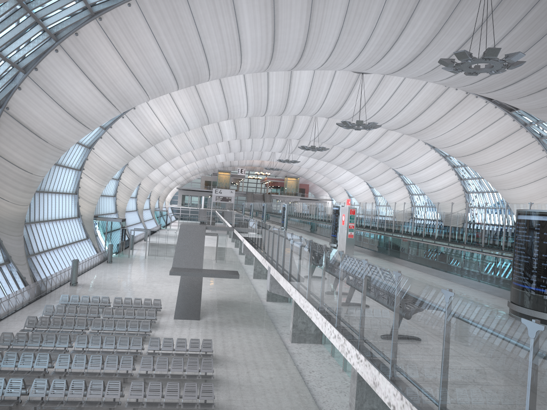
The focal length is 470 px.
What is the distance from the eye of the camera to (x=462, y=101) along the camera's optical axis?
45105mm

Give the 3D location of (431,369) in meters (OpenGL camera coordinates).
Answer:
(1.27, -1.31, -3.79)

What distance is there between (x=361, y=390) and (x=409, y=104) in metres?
37.7

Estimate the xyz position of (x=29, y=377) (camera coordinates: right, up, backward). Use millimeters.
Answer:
(-8546, -6038, -16603)

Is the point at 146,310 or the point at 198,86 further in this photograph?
the point at 198,86

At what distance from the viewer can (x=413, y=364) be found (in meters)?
4.11

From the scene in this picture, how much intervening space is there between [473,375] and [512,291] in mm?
5780

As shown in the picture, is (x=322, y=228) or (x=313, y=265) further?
(x=322, y=228)

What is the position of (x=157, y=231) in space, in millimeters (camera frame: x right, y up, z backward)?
(-12551, -2870, -51412)

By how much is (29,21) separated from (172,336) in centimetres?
1555

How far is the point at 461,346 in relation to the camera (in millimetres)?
3391

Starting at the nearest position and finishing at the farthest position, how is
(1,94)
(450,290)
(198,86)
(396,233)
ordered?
1. (450,290)
2. (396,233)
3. (1,94)
4. (198,86)

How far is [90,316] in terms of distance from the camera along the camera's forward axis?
24.1 metres

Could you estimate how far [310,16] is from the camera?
86.0ft

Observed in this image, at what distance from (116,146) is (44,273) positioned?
1540 centimetres

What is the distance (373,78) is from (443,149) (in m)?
15.8

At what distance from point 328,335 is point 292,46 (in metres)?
24.8

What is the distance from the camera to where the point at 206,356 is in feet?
62.3

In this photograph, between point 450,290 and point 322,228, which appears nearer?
point 450,290

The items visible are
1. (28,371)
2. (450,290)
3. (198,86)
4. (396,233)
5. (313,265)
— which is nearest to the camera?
(450,290)

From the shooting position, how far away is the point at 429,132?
167 ft

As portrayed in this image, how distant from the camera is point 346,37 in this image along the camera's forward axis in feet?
93.3

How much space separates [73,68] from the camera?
24808 millimetres
